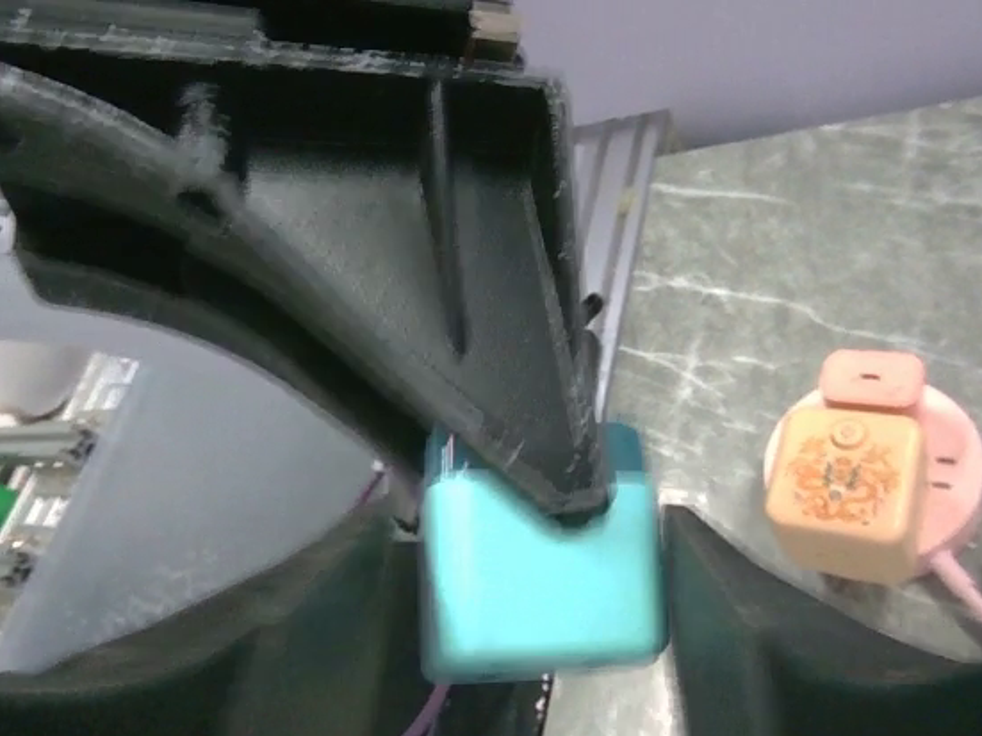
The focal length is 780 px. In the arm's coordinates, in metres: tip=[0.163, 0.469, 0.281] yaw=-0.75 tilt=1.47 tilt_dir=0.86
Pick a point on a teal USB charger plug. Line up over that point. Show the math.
Teal USB charger plug: at (542, 592)
Where the gripper would land: (529, 521)
Error right in the picture ~ 0.009 m
Error up in the picture ~ -0.019 m
Picture right, in the arm's axes = (cos(yaw), sin(yaw)) = (cos(-0.75), sin(-0.75)) = (0.732, -0.682)
Picture up, in the arm's axes = (-sin(yaw), cos(yaw)) = (0.682, 0.732)
Move = error right * picture right + error up * picture up = 0.009 * (0.732, -0.682) + (-0.019) * (0.682, 0.732) = (-0.006, -0.020) m
Goal = tip + move = (0.163, 0.469) + (-0.006, -0.020) = (0.157, 0.449) m
Length of the move = sqrt((-0.006)**2 + (-0.020)**2) = 0.021 m
Lined up to begin with (within 0.02 m)? 0.021 >= 0.02, so no
